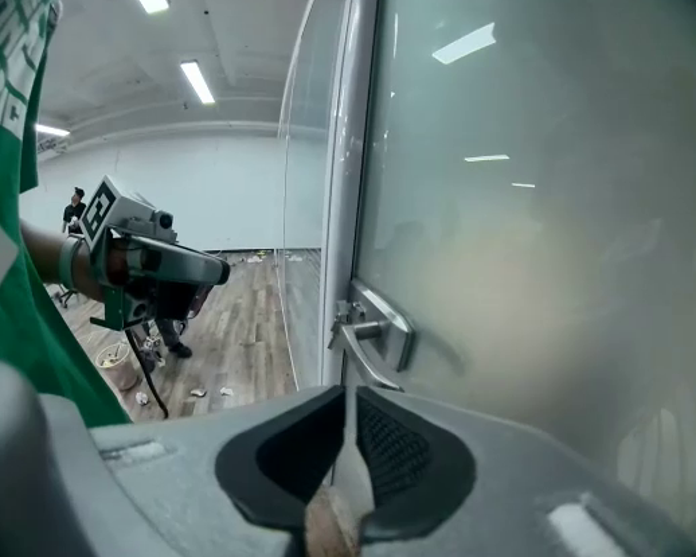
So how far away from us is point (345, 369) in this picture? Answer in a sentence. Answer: Point (345, 369) lies at roughly 434 millimetres from the camera.
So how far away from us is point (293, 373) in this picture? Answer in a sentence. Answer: Point (293, 373) lies at roughly 1450 millimetres from the camera.
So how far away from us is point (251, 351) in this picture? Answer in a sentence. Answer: Point (251, 351) lies at roughly 1611 millimetres from the camera.
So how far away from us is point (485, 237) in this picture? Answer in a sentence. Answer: Point (485, 237) lies at roughly 135 millimetres from the camera.
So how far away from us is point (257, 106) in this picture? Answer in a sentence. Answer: Point (257, 106) lies at roughly 3178 millimetres from the camera.
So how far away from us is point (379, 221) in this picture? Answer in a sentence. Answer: Point (379, 221) lies at roughly 280 millimetres from the camera.
